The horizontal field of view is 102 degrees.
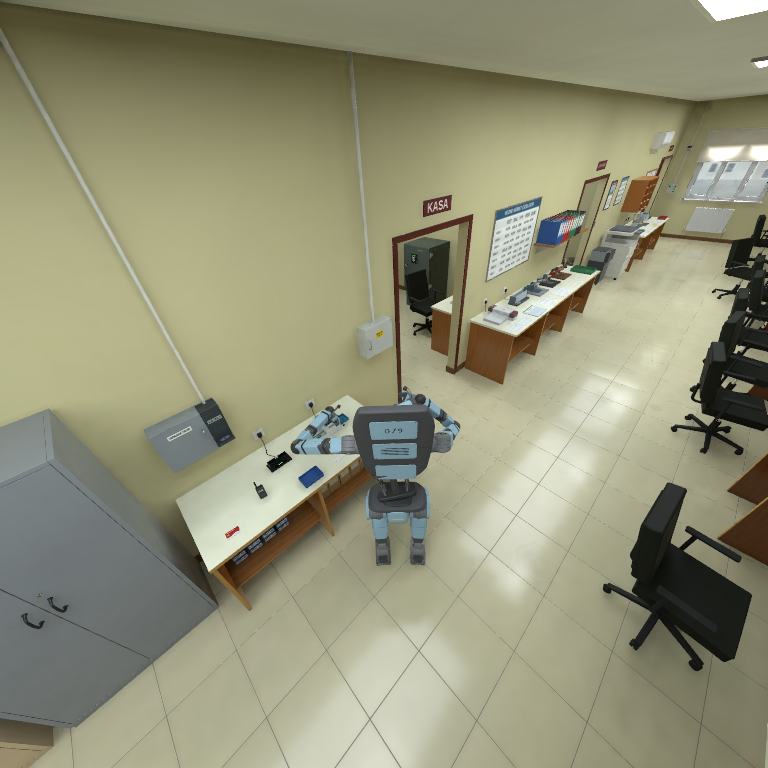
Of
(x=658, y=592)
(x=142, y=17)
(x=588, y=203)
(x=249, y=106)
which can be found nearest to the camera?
(x=142, y=17)

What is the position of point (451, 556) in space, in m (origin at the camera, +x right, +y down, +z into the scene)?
(0.565, 1.443, 2.567)

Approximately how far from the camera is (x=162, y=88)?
4.516 feet

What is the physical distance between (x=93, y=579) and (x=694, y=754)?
337.9cm

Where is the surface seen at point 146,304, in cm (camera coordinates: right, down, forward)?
(-128.2, -42.9, 165.6)

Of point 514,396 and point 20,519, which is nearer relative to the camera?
point 20,519

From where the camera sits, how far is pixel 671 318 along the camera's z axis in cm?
552.3

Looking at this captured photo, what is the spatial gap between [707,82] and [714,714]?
24.017 ft

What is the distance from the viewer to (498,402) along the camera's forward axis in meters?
4.03

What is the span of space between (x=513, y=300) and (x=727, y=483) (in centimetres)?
297.9

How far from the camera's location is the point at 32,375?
4.798 feet

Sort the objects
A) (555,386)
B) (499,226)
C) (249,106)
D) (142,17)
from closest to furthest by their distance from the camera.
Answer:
(142,17)
(249,106)
(499,226)
(555,386)

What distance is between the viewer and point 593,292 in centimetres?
660.5

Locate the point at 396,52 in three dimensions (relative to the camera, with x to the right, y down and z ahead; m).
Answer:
(0.078, -2.080, 1.926)

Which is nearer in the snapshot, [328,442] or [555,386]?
[328,442]

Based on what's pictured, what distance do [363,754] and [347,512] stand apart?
4.899 feet

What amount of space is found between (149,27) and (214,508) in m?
2.53

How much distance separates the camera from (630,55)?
2.45 m

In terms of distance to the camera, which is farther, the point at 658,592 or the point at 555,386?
the point at 555,386

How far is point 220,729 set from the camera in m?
1.86

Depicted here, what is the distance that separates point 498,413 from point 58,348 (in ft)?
12.74

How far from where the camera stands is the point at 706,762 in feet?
5.47

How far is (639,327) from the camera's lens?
210.13 inches
